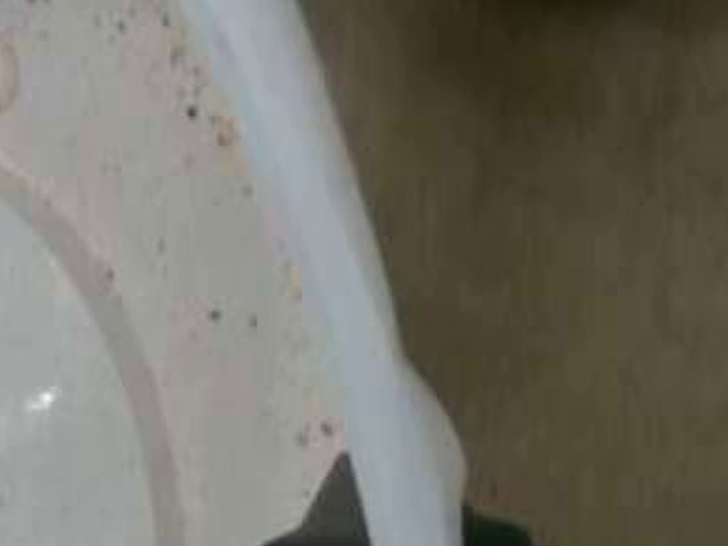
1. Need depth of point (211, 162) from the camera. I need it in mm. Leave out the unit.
163
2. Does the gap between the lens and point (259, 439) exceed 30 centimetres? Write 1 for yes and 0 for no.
0
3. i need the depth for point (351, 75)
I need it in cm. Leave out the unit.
82.8
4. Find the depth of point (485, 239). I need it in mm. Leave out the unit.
790
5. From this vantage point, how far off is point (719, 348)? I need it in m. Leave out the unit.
0.725
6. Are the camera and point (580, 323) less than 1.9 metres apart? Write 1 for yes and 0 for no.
1
